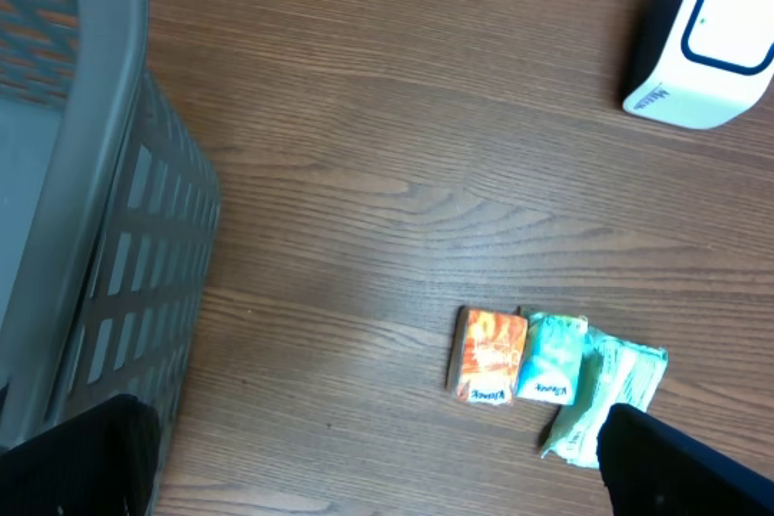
* **the grey plastic basket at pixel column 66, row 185 forward separation from the jaw tips along the gripper's axis (cm):** 4.1
* **the grey plastic basket horizontal offset from tool tip (cm; count right as positive):** -7.6
